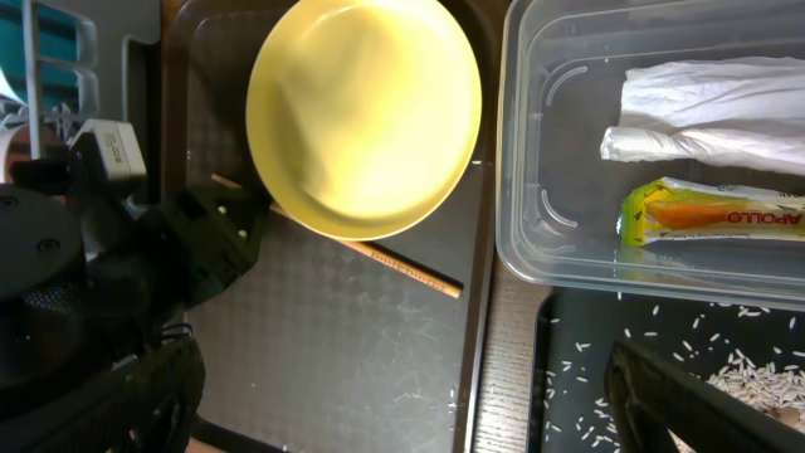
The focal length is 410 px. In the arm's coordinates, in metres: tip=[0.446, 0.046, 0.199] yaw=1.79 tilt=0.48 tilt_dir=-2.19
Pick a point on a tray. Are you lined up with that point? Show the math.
Tray: pixel (342, 347)
Going straight down, the gripper lands at: (495, 253)
Gap right in the image ≈ -0.123 m
Gap up in the image ≈ -0.085 m
Image right, in the arm's axes = (cos(yaw), sin(yaw)) = (cos(1.79), sin(1.79)) = (-0.217, 0.976)
Image up, in the arm's axes = (-sin(yaw), cos(yaw)) = (-0.976, -0.217)
Move = gap right × image right + gap up × image up = -0.123 × (-0.217, 0.976) + (-0.085) × (-0.976, -0.217) = (0.110, -0.102) m
Target = tip + move = (0.446, 0.046) + (0.110, -0.102) = (0.556, -0.056) m
Distance to move = √(0.110² + (-0.102)²) = 0.150 m
Lined up (within 0.02 m)? 0.150 ≥ 0.02, so no
